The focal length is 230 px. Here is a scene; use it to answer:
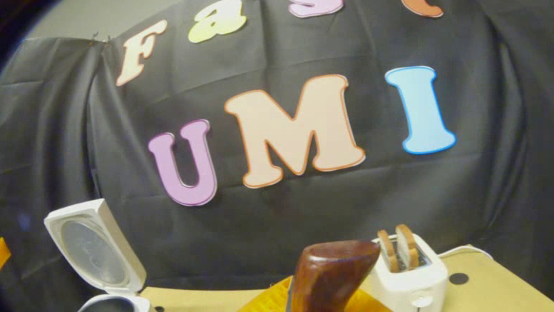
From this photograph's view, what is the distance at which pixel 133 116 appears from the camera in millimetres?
761

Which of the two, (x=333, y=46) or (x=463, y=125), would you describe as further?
(x=333, y=46)

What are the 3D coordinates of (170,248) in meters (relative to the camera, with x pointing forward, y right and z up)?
(0.733, -0.417, -0.370)

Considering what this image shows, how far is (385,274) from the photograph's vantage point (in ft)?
1.056

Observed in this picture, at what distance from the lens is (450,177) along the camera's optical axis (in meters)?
0.538

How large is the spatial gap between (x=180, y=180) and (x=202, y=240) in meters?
0.249

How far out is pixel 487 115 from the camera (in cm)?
49.8

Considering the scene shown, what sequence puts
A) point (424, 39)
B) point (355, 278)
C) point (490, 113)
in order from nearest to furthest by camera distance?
point (355, 278) → point (490, 113) → point (424, 39)

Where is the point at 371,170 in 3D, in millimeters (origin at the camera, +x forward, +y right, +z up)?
(621, 270, -45)

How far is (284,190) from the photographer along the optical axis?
682 mm

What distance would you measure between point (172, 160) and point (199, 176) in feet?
0.417

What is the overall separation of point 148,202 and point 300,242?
1.845 ft

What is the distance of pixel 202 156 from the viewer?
0.726 metres

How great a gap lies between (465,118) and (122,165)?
1172 mm

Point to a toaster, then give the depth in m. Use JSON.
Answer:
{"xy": [411, 277], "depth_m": 0.283}

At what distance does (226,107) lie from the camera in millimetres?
713

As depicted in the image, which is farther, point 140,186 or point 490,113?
point 140,186

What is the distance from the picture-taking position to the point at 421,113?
23.03 inches

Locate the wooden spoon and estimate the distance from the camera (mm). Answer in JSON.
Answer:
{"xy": [325, 298], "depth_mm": 69}
